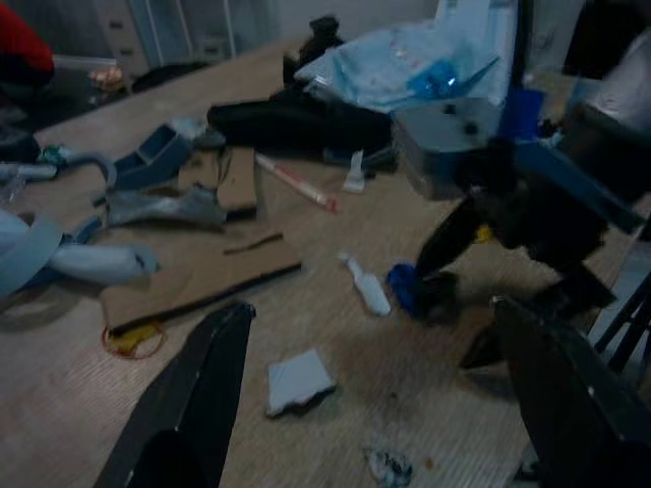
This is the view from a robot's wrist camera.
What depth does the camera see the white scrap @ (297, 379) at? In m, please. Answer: 0.248 meters
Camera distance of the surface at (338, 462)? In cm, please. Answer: 21.6 centimeters
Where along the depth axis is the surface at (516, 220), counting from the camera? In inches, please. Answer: 8.3 inches
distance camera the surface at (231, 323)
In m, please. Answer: 0.092 meters
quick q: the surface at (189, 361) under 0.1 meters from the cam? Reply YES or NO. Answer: YES
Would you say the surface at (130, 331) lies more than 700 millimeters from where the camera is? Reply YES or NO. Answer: NO
